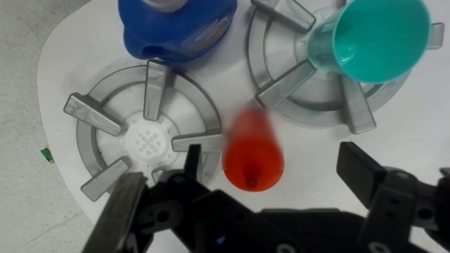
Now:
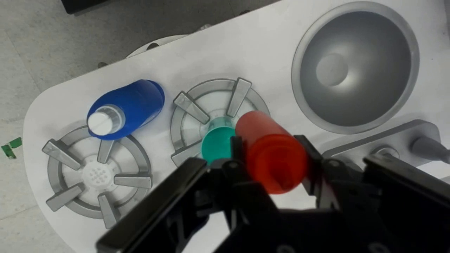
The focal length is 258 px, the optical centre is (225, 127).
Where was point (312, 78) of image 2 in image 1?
out of view
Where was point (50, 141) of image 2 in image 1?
[72, 95]
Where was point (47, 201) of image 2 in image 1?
[82, 188]
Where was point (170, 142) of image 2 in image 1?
[249, 78]
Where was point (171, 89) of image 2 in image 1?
out of view
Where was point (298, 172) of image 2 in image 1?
moved
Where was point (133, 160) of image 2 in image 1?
[196, 114]
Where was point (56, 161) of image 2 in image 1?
[86, 126]
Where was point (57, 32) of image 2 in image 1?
hidden
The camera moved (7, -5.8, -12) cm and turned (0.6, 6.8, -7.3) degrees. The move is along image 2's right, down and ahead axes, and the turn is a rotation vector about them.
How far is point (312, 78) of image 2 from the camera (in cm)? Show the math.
Same point in image 1: out of view, so can't triangulate
Depth ≈ 33.4 cm
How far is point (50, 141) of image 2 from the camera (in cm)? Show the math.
Same point in image 1: (72, 95)
Lens distortion: small
Without the rotation = (72, 95) rotated by (-0.6, -6.8, 7.3) degrees = (33, 72)
Parallax in y = 72 - 141 = -69 px
Pixels from centre = 72 - 127 = -55 px
Depth = (focal length × move down - pixels from centre × move ahead) / parallax = (258 × (-5.8) - (-55) × (-12)) / (-69) = (-1496.4 - 660) / (-69) = -2156.4 / (-69) = 31.3 cm
